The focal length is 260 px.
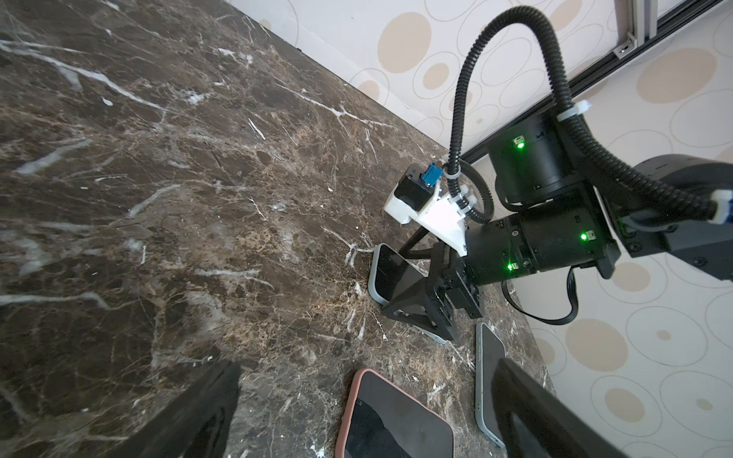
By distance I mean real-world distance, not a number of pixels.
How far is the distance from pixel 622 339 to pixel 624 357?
0.032 metres

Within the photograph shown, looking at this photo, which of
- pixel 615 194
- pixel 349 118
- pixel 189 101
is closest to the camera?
pixel 615 194

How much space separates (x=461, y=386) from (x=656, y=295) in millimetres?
501

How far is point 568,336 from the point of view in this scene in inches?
24.07

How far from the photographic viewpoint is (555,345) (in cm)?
62.6

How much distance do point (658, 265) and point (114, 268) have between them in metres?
0.844

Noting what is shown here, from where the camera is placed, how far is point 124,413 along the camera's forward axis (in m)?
0.141

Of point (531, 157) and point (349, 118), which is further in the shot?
point (349, 118)

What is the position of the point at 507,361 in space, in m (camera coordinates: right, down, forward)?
(0.050, 0.043, 0.090)

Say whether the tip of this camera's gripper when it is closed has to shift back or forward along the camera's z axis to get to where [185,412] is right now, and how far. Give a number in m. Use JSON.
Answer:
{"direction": "back", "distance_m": 0.025}

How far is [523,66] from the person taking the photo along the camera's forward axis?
586 millimetres

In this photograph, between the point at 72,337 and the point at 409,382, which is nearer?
the point at 72,337

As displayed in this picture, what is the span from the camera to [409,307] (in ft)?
0.898

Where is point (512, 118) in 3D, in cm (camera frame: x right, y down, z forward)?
(42.3, -29.4, 72.5)

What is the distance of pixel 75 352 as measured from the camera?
0.453 feet

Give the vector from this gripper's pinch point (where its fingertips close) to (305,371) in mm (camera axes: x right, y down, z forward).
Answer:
(-47, 61, 122)

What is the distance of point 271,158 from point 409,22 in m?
0.371

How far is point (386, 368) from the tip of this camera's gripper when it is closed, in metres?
0.203

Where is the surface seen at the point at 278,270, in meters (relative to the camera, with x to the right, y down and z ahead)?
(-0.078, 0.036, 0.237)

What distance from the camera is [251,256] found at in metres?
0.224

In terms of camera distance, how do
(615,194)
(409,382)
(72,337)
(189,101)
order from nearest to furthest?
1. (72,337)
2. (615,194)
3. (189,101)
4. (409,382)

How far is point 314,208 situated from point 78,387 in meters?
0.213

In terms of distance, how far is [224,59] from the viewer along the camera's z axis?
11.63 inches

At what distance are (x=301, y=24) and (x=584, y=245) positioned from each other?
480mm

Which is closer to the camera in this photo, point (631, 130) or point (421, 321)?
point (421, 321)

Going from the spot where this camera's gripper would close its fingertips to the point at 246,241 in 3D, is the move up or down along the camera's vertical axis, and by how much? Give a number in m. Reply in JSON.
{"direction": "up", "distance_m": 0.040}

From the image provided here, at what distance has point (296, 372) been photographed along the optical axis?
21.1 centimetres
